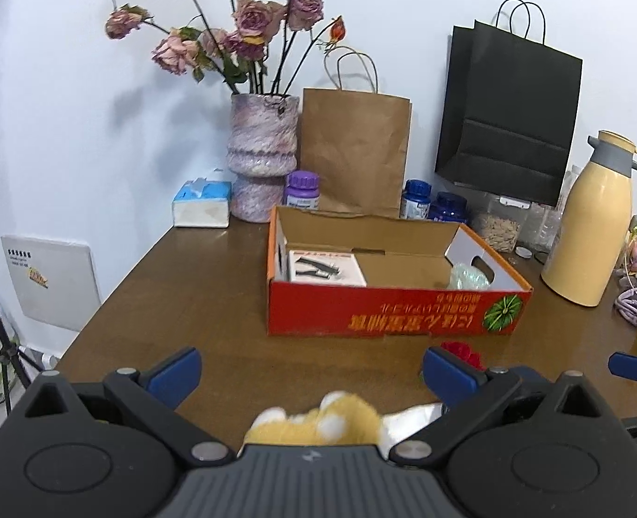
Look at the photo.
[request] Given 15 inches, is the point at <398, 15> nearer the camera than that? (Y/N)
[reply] N
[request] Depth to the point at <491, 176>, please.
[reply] 23.4 inches
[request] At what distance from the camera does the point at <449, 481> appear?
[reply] 1.9 inches
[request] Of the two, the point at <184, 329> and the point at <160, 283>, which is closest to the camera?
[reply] the point at <184, 329>
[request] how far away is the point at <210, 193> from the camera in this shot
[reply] 23.9 inches
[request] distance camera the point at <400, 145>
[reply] 24.9 inches
